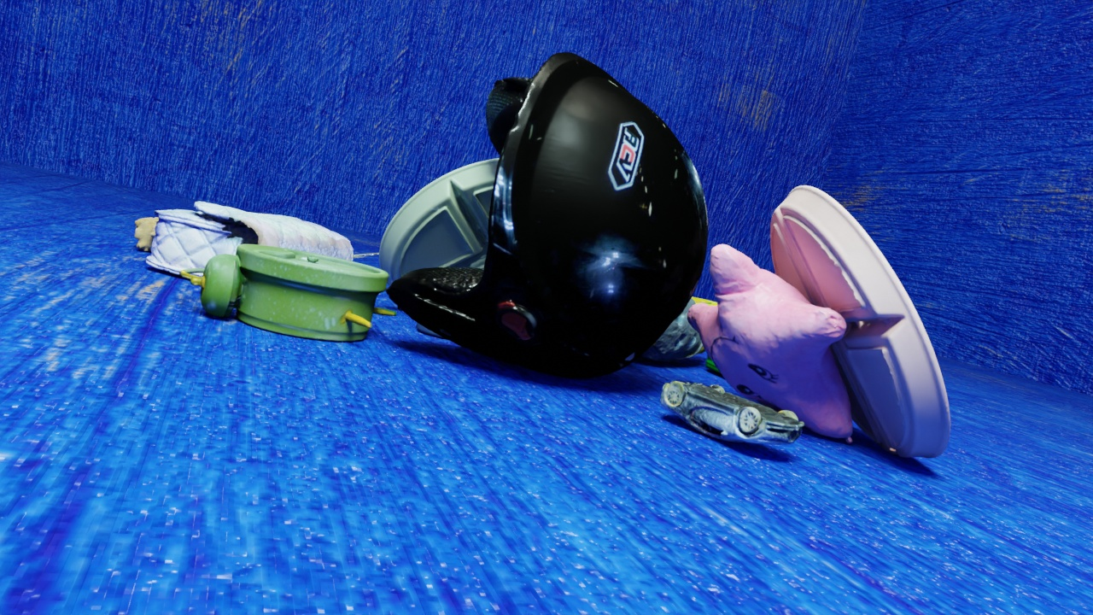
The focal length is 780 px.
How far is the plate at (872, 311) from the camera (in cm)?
61.2
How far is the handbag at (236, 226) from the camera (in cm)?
82.0
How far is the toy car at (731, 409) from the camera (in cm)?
53.5
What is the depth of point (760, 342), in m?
0.593
